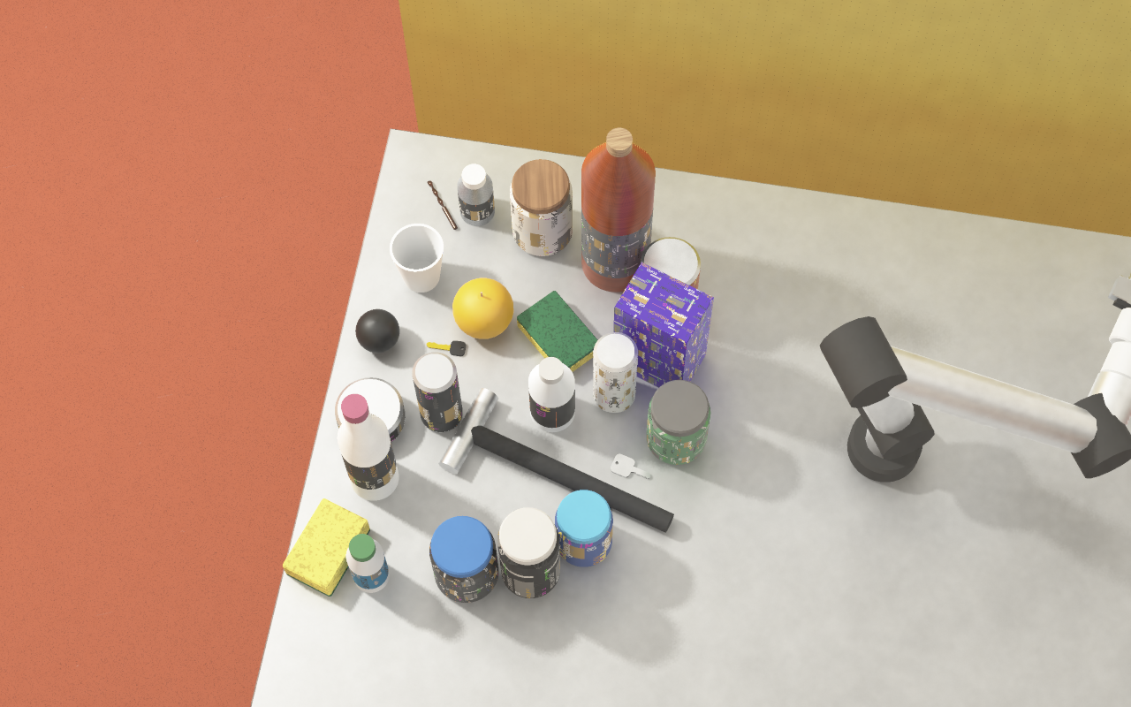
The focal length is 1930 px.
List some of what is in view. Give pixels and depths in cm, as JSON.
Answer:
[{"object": "bottle", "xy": [616, 210], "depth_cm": 227.8}, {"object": "sponge", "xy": [557, 331], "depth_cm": 242.7}]

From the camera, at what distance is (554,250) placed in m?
2.49

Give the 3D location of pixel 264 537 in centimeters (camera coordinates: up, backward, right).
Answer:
(-29.3, -307.2, -47.9)

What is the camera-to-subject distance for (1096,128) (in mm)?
2546

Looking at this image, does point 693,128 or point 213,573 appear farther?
point 213,573

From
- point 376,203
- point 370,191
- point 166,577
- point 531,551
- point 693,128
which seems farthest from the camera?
point 370,191

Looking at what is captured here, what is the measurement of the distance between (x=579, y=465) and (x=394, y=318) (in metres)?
0.30

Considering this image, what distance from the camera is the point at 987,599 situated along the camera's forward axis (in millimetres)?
2308

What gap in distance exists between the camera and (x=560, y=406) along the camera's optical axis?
2328mm

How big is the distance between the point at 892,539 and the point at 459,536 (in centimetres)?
53.1

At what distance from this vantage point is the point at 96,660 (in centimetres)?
299.3

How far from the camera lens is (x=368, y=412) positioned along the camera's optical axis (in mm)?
2175

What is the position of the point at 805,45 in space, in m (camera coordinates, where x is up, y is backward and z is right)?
(0.397, -2.488, 0.309)

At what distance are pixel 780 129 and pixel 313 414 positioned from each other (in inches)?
37.35

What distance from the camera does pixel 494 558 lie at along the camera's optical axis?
2242mm

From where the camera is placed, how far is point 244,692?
297.1cm

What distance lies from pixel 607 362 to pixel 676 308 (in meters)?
0.10

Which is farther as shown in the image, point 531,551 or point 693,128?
point 693,128
